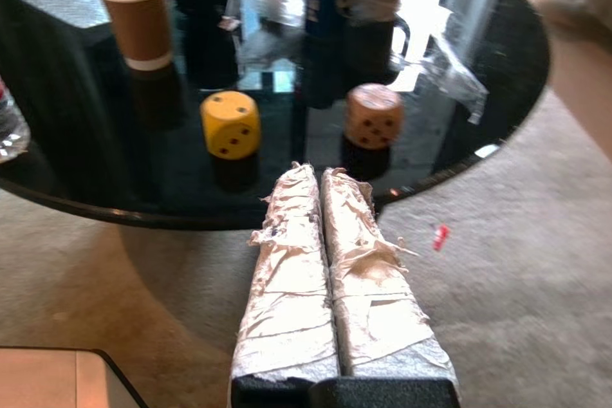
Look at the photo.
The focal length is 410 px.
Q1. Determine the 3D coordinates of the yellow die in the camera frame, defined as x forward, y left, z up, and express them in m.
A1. (0.384, 0.048, 0.084)

